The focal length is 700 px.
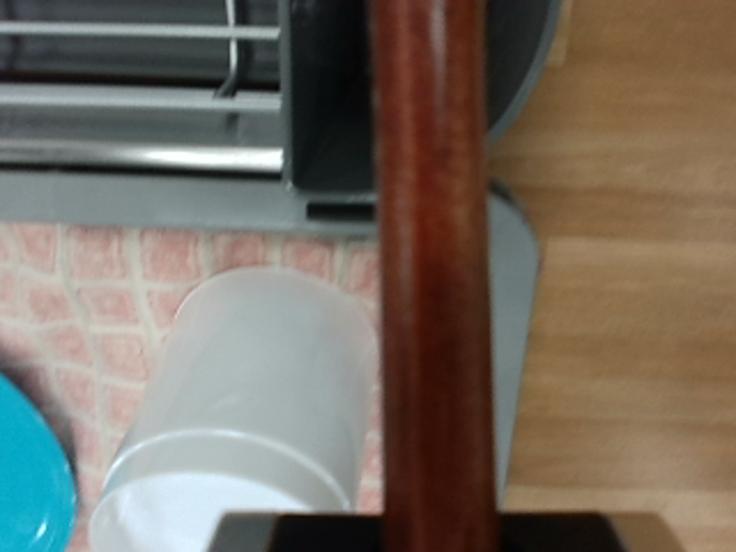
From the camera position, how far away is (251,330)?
202 millimetres

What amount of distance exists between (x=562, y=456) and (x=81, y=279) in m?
0.28

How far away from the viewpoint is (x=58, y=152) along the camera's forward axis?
188 millimetres

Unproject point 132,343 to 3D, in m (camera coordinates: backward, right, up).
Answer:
(-0.244, -0.086, -0.024)

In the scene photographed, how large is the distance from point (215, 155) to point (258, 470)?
0.08 meters

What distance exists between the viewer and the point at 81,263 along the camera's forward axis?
8.81 inches

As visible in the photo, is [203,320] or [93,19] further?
[93,19]

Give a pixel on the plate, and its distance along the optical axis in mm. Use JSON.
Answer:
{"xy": [19, 488], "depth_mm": 280}

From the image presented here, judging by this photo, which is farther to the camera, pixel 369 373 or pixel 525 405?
pixel 525 405

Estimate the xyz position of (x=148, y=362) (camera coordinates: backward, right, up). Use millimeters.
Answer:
(-248, -81, -31)

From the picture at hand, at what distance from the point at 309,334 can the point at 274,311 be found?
13mm

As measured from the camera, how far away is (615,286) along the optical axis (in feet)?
1.13

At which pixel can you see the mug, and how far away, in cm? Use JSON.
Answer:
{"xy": [242, 415], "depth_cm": 17.5}

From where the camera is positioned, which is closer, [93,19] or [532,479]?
[93,19]

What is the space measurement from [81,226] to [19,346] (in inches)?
2.54

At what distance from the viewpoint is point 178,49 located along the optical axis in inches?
9.94

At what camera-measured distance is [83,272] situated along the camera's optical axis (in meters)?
0.23

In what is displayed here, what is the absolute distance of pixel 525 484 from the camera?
40.7 centimetres

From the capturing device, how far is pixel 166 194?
19.4cm
